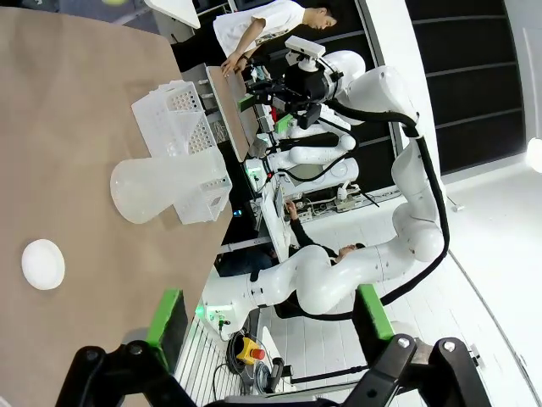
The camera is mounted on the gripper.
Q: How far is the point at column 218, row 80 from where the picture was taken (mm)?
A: 1739 mm
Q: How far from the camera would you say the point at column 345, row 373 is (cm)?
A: 139.1 cm
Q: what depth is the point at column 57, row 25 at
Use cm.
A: 32.0 cm
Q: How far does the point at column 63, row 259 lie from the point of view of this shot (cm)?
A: 28.1 cm
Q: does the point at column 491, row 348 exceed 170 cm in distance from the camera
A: yes
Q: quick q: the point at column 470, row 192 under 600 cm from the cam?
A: yes
